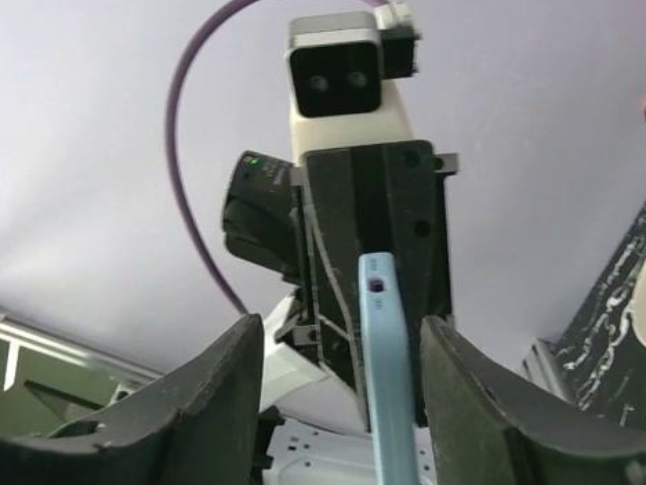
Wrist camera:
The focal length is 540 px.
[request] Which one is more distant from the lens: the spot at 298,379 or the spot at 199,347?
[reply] the spot at 199,347
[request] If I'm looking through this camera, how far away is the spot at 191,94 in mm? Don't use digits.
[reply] seven hundred thirty-one millimetres
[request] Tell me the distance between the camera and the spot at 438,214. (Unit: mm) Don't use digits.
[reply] two hundred thirty-six millimetres
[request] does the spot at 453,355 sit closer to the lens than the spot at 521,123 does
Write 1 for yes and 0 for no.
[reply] 1
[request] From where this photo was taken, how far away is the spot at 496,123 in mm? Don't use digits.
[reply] six hundred eighty-five millimetres
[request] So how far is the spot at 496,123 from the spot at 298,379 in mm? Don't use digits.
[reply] four hundred forty-five millimetres
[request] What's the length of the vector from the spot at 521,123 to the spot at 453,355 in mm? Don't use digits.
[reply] six hundred forty-one millimetres
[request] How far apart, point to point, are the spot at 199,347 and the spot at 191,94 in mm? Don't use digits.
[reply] four hundred two millimetres
